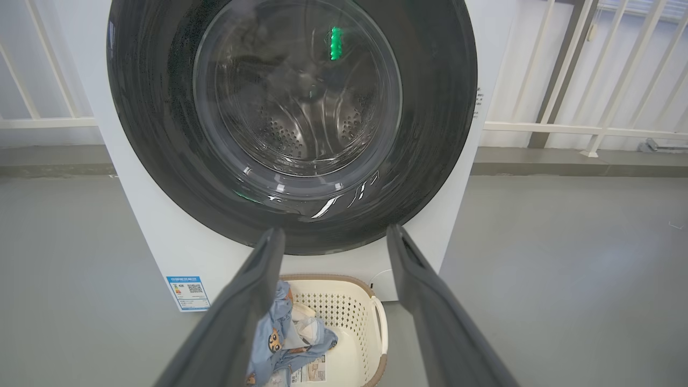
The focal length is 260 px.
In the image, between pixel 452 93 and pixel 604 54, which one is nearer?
pixel 452 93

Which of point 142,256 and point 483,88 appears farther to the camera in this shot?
point 142,256

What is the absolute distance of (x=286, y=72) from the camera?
39.8cm

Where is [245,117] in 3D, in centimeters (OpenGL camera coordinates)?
(-15.4, 11.1, -42.3)

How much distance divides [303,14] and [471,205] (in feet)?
3.09

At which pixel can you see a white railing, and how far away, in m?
[537,128], 1.307 m

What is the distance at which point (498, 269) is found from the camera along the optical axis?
0.75 meters

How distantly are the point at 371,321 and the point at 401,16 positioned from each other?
482mm

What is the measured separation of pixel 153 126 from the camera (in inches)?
14.11

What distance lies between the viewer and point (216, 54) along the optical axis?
356 millimetres

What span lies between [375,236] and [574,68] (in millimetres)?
1383

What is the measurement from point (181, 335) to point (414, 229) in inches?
20.68

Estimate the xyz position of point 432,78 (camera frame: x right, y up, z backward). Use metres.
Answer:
(0.120, 0.144, -0.348)

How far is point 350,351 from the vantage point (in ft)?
1.73

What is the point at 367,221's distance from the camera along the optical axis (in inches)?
17.48

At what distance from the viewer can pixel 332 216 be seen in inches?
17.49

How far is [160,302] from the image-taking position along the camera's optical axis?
610 millimetres

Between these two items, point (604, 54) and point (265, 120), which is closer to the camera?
point (265, 120)
